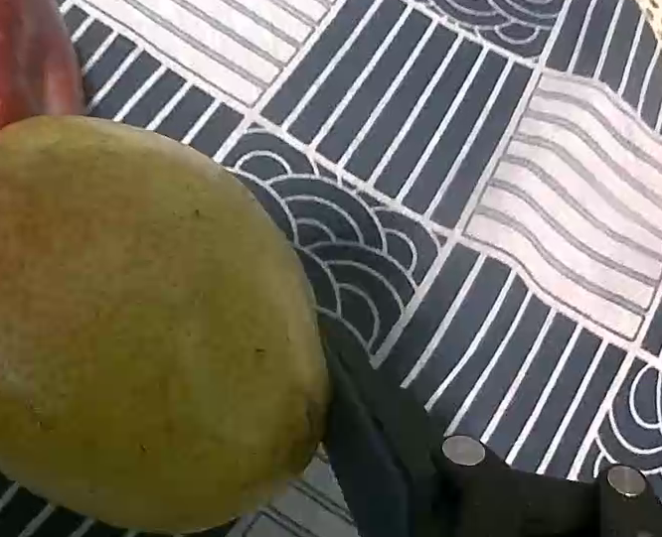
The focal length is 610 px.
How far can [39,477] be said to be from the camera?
0.090 meters

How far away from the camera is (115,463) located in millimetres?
88

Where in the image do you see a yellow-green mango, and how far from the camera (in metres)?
(116,323), 0.083 metres

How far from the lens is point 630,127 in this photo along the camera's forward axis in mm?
195

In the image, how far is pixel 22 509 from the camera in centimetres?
14.1

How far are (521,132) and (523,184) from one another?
0.019 m

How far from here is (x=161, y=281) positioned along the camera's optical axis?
0.086 meters

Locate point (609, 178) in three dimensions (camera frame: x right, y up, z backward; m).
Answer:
(0.097, 0.025, -0.192)

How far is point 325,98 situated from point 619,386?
0.440 feet

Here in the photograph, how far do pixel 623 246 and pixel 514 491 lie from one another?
13.2 cm

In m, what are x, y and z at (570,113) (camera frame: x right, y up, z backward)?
(0.085, 0.048, -0.196)

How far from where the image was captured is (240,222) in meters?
0.097

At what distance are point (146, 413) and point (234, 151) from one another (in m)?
0.115

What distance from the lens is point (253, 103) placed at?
0.626ft

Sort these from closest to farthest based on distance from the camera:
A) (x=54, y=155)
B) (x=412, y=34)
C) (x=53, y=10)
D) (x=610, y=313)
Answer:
1. (x=54, y=155)
2. (x=53, y=10)
3. (x=610, y=313)
4. (x=412, y=34)

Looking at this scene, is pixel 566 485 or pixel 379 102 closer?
pixel 566 485

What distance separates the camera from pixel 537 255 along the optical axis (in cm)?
18.5
